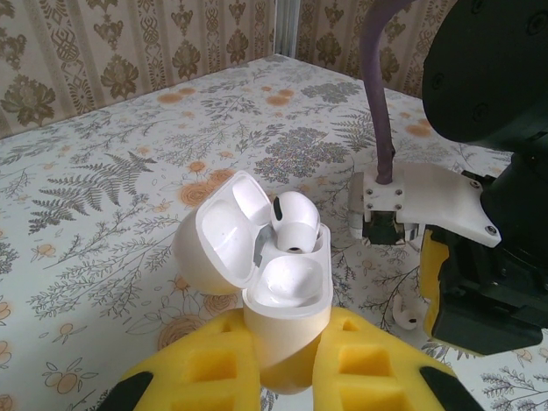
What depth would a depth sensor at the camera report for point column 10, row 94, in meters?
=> 0.466
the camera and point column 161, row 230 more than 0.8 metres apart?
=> no
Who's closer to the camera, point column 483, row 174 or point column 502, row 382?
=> point column 502, row 382
